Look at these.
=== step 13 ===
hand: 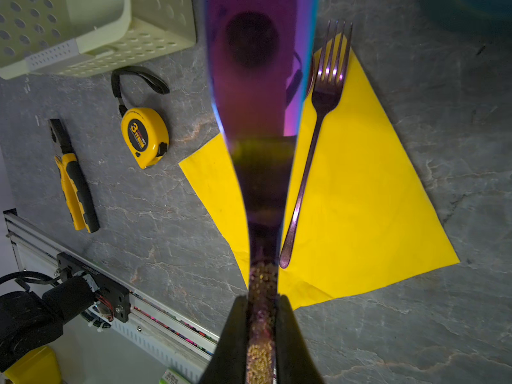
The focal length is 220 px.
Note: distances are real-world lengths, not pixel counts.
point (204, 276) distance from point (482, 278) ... 289 mm.
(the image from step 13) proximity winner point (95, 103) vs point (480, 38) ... Point (480, 38).
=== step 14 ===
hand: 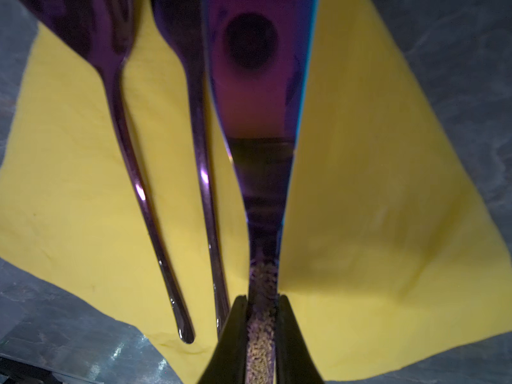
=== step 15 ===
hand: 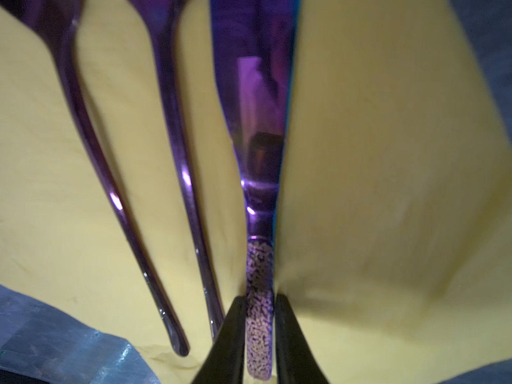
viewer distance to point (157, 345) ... 142 mm.
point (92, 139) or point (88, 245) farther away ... Point (88, 245).
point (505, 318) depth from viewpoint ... 76 mm.
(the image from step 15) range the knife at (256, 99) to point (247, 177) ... 21 mm.
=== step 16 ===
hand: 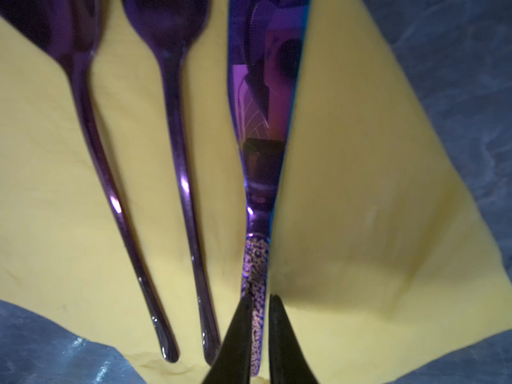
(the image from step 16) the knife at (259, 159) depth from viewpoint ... 68 mm.
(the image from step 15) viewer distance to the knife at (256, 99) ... 53 mm.
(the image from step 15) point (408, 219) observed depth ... 64 mm.
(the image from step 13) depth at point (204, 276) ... 304 mm.
